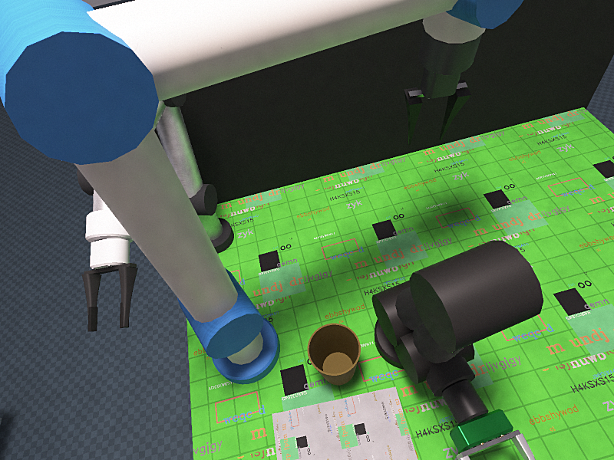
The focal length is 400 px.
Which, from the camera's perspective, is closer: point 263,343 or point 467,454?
point 467,454

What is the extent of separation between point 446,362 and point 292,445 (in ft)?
0.983

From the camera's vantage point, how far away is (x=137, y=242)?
0.448 metres

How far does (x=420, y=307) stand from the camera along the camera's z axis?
1.480ft

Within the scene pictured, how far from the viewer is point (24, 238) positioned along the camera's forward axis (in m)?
2.231

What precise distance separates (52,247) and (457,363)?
7.383 ft

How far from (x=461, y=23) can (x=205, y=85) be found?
0.311 metres

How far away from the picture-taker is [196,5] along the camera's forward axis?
315mm

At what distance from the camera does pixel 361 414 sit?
693mm

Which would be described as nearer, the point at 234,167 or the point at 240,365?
the point at 240,365

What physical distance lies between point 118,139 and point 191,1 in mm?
124

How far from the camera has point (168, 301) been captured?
1.860 m

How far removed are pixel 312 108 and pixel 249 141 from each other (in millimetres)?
163

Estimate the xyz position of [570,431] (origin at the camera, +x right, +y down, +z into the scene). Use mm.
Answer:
(430, 329, 648)

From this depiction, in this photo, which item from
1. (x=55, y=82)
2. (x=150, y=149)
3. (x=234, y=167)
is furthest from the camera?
(x=234, y=167)

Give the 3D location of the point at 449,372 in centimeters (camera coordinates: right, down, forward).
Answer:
(21.0, 21.1, 58.7)

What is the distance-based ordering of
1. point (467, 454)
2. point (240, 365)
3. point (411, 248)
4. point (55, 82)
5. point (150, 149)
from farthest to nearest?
point (411, 248)
point (240, 365)
point (467, 454)
point (150, 149)
point (55, 82)

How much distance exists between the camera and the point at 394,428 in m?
0.673

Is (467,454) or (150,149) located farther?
(467,454)

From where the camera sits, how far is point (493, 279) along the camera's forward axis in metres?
0.389

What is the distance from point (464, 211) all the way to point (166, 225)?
0.732 meters

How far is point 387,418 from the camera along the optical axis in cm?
68.4

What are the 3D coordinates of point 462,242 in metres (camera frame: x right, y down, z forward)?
(0.347, 0.028, 0.887)
